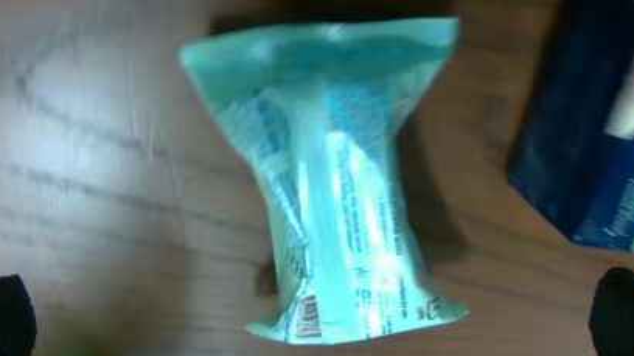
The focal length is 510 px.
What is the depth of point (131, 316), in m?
0.206
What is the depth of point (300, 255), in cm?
16.6
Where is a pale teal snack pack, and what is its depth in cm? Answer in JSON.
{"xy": [311, 89], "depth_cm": 15.3}
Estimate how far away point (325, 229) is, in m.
0.163
